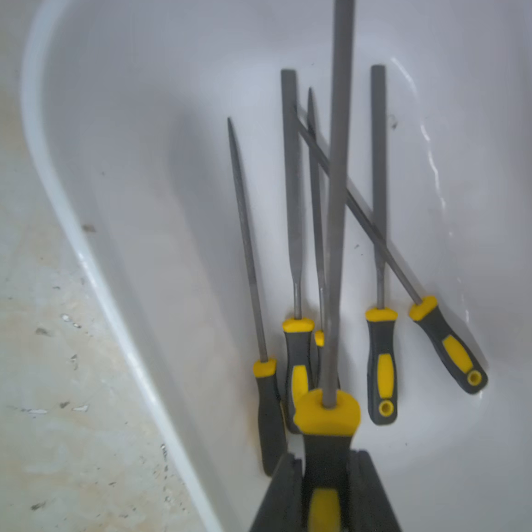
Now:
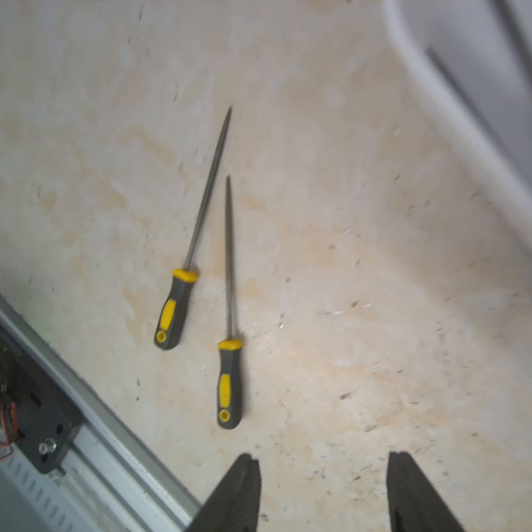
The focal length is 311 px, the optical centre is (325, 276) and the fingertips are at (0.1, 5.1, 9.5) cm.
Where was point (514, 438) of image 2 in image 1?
out of view
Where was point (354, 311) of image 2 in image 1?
[62, 413]
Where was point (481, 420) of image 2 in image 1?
out of view
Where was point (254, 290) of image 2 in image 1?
out of view
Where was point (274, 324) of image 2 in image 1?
out of view
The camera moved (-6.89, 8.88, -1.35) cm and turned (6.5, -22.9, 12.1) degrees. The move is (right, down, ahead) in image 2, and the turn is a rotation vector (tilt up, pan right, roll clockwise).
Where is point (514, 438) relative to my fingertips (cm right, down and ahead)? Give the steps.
Match in image 1: out of view, so can't triangulate
Estimated depth ≈ 19.0 cm
Right of the camera ≈ 11.6 cm
Down from the camera ≈ 9.2 cm
From the fingertips = (right, down, depth) − fingertips = (11.6, 9.2, 19.0) − (0.1, 5.1, 9.5) = (11.5, 4.1, 9.5) cm
Would the fingertips close on that exact spot? no
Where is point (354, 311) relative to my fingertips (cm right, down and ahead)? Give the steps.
Match in image 1: (62, 413)
Lens distortion: small
Without the rotation = (62, 413) rotated by (-6.5, 22.9, -12.1) degrees = (249, 459)
Parallax in y = 459 − 311 = 148 px
Pixels from centre = 459 − 276 = 183 px
Depth = (focal length × move down − pixels from centre × move ahead) ÷ parallax = (311 × 8.88 − 183 × (-1.35)) ÷ 148 = (2761.68 − (-247.05)) ÷ 148 = 3008.73 ÷ 148 = 20.3 cm
Right of the camera = (x − centre x) × depth ÷ focal length = (354 − 325) × 20.3 ÷ 311 = 1.9 cm
Down from the camera = (y − centre y) × depth ÷ focal length = (311 − 276) × 20.3 ÷ 311 = 2.3 cm
From the fingertips = (right, down, depth) − fingertips = (1.9, 2.3, 20.3) − (0.1, 5.1, 9.5) = (1.8, -2.8, 10.8) cm
Would the fingertips close on that exact spot? no
